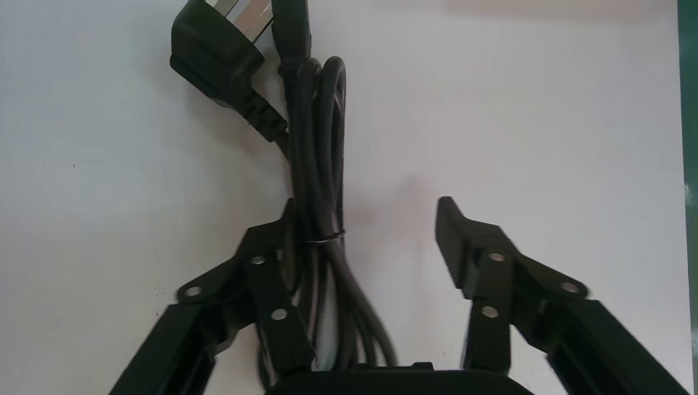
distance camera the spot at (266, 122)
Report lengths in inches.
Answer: 6.3 in
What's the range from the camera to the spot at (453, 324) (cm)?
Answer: 20.0 cm
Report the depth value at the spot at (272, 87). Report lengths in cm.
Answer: 17.5 cm
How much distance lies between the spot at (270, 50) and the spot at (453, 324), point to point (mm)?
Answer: 173 mm
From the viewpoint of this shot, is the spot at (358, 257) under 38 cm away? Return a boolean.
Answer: true
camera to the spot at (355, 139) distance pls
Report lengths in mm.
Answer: 182 mm
